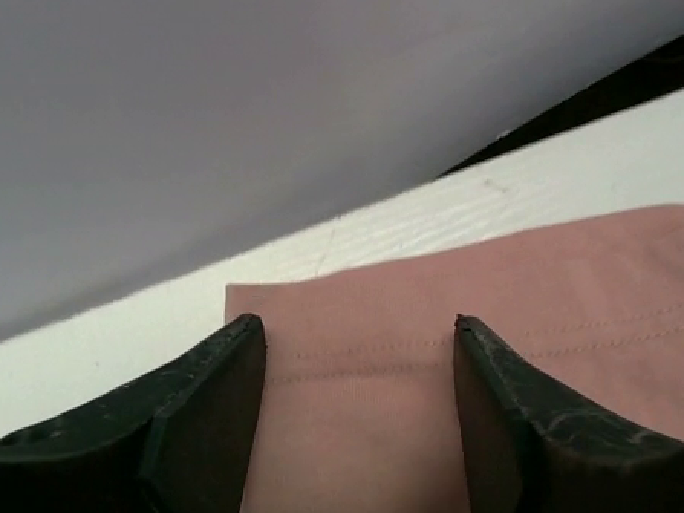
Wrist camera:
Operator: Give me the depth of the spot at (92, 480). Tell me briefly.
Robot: From the viewpoint of this photo, the spot at (92, 480) is 6.3 cm away.
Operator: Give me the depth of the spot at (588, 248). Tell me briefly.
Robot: From the viewpoint of this photo, the spot at (588, 248) is 16.2 cm away.
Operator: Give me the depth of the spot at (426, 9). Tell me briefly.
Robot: From the viewpoint of this photo, the spot at (426, 9) is 15.3 cm away.
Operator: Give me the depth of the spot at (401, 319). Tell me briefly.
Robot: From the viewpoint of this photo, the spot at (401, 319) is 15.8 cm away.
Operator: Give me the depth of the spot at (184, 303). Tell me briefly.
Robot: From the viewpoint of this photo, the spot at (184, 303) is 17.2 cm away.
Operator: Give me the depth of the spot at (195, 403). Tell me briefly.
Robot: From the viewpoint of this photo, the spot at (195, 403) is 9.6 cm away.
